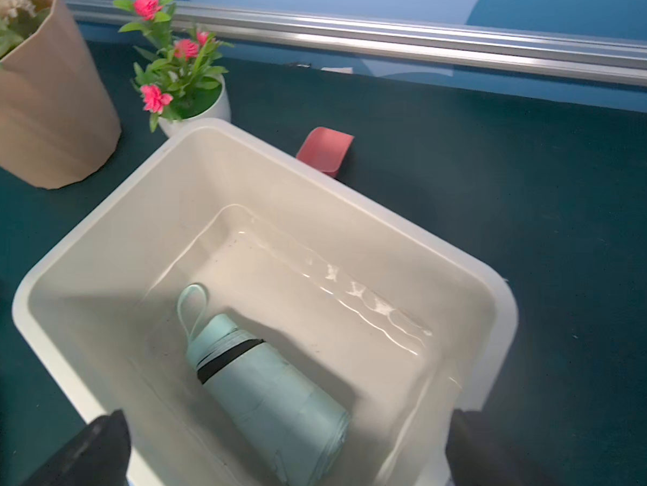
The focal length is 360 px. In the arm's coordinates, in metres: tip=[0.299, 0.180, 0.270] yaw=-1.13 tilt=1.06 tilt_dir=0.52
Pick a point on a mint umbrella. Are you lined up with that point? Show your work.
Mint umbrella: pixel (262, 393)
Going straight down, the gripper lands at: (329, 481)
Offset right in the image ~ -0.054 m
Offset up in the image ~ 0.060 m
Image right, in the arm's axes = (cos(yaw), sin(yaw)) = (cos(-1.13), sin(-1.13)) = (0.427, -0.904)
Image up, in the arm's axes = (-sin(yaw), cos(yaw)) = (0.904, 0.427)
Move = offset right * image right + offset up * image up = -0.054 * (0.427, -0.904) + 0.060 * (0.904, 0.427) = (0.031, 0.074) m
Goal = tip + move = (0.299, 0.180) + (0.031, 0.074) = (0.330, 0.254) m
Distance to move = sqrt(0.031**2 + 0.074**2) = 0.080 m
Lined up (within 0.02 m)? 0.080 >= 0.02, so no
